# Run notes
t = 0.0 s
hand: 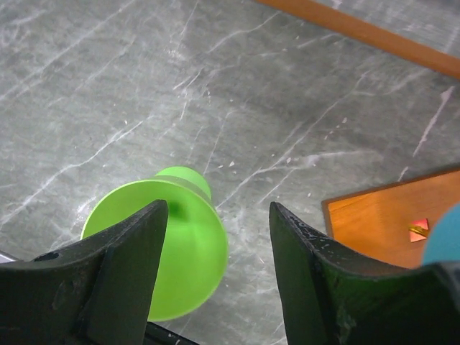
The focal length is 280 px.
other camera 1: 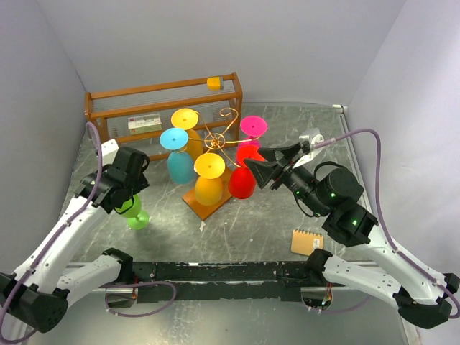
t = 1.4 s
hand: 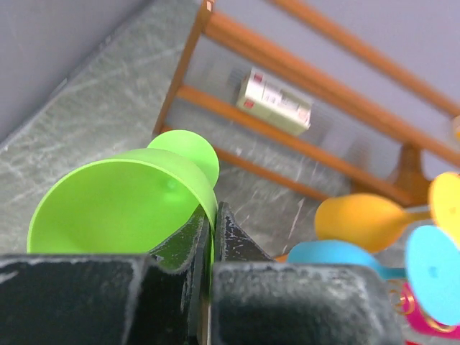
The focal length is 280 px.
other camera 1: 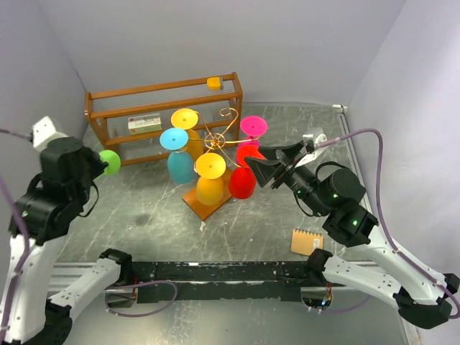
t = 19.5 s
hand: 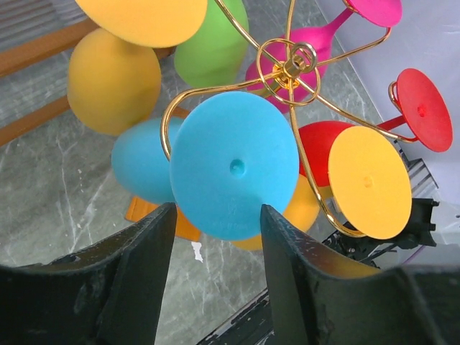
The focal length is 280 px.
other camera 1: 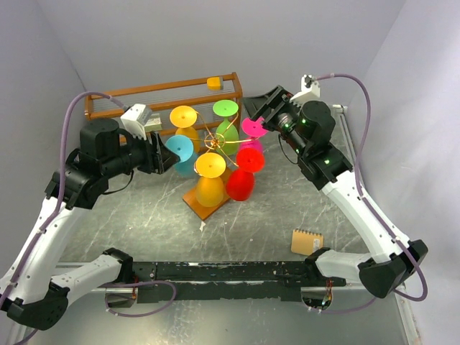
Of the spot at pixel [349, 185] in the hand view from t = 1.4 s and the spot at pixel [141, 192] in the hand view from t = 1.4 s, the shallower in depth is the spot at pixel [141, 192] in the hand view from t = 1.4 s.
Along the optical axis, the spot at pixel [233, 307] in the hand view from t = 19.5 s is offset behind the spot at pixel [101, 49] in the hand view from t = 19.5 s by 26.1 cm.
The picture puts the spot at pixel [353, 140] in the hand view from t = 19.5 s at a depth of 18.3 cm.
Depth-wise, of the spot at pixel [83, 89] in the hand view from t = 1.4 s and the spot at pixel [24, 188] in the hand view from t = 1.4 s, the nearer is the spot at pixel [24, 188] in the hand view from t = 1.4 s.
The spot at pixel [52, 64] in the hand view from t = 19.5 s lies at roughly 44.9 cm from the camera.
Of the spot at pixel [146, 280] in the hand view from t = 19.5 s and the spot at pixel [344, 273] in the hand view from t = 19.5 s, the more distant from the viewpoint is the spot at pixel [146, 280] in the hand view from t = 19.5 s.
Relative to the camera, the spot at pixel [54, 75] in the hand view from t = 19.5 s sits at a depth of 44.7 cm.
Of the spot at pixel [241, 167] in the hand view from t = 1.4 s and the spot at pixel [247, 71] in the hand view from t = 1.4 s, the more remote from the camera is the spot at pixel [241, 167] in the hand view from t = 1.4 s.
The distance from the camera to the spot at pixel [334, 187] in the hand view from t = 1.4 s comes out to 66.5 cm.
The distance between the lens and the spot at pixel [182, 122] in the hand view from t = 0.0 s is 31.6 cm.
